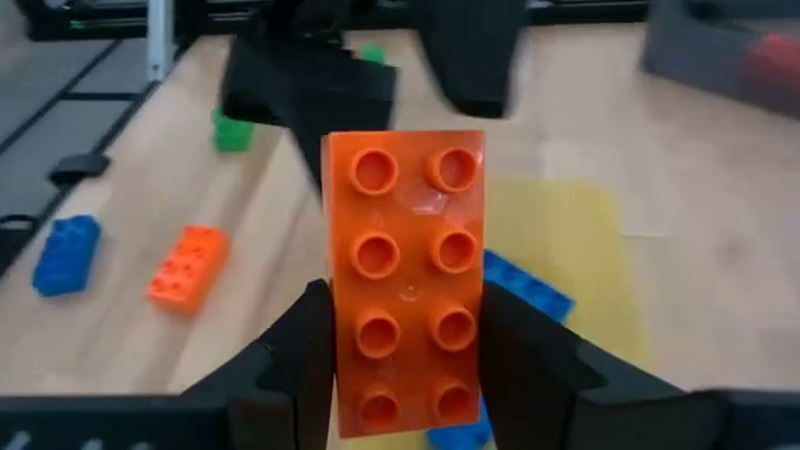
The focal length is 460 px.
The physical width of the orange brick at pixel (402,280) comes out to 3.1 cm.
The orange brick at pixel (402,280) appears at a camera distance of 9.1 cm.
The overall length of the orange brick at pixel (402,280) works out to 6.1 cm.
